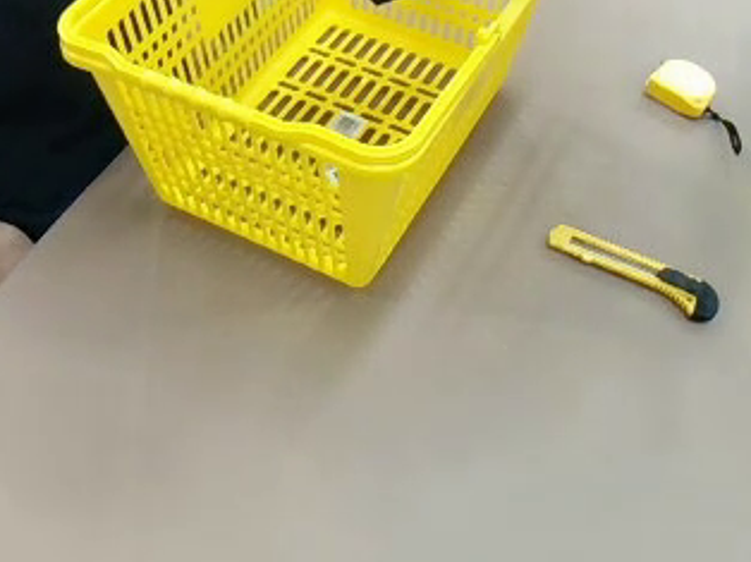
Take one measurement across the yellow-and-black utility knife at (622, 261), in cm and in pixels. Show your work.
Physical span: about 14.2 cm
Edge pixels: (558, 228), (717, 310)
Apparent span = sqrt((717 - 558)^2 + (310 - 228)^2) = 179 px
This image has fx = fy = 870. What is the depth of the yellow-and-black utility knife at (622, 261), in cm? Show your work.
Depth = focal length * physical span / apparent span = 870 * 14.2 / 179 = 69.0 cm
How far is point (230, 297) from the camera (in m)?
0.63
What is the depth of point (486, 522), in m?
0.56
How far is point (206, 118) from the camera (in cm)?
50.1
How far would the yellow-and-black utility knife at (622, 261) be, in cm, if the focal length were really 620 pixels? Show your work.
Depth = focal length * physical span / apparent span = 620 * 14.2 / 179 = 49.2 cm
